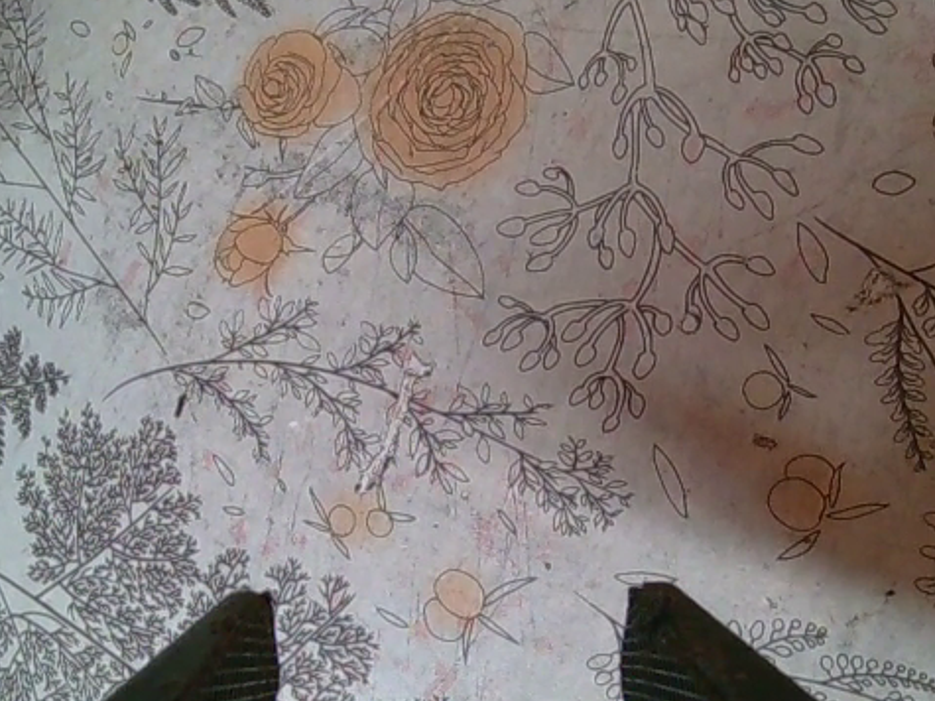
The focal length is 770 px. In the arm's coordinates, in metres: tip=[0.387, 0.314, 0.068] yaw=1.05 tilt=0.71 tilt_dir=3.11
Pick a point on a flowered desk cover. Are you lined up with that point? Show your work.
Flowered desk cover: at (445, 266)
Spot straight below the gripper: (557, 571)
Error right in the image ≈ -0.021 m
Error up in the image ≈ 0.061 m
Image right, in the arm's axes = (cos(yaw), sin(yaw)) = (cos(1.05), sin(1.05)) = (0.498, 0.867)
Image up, in the arm's axes = (-sin(yaw), cos(yaw)) = (-0.867, 0.498)
Move = error right × image right + error up × image up = -0.021 × (0.498, 0.867) + 0.061 × (-0.867, 0.498) = (-0.063, 0.012) m
New position = tip + move = (0.387, 0.314) + (-0.063, 0.012) = (0.324, 0.326) m
Distance to move = √((-0.063)² + 0.012²) = 0.064 m
Lined up (within 0.02 m)? 0.064 ≥ 0.02, so no
